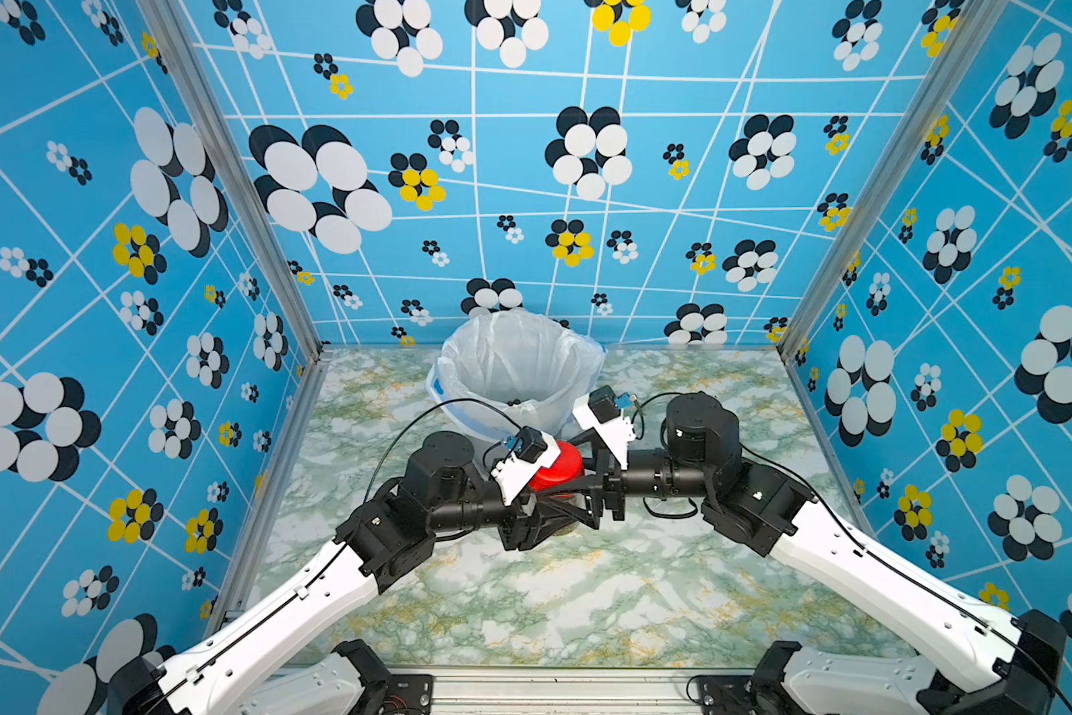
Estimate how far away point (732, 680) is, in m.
0.765
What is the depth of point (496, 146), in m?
0.894
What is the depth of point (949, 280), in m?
0.801
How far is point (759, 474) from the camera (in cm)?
52.8
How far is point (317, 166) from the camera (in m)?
0.923
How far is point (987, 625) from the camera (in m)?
0.410
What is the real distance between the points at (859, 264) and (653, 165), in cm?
47.9
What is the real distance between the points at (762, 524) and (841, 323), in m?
0.792
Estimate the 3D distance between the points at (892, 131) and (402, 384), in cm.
106.9
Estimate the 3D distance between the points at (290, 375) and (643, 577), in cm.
90.2
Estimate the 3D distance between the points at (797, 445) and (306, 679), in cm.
98.4
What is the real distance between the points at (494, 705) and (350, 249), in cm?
89.7
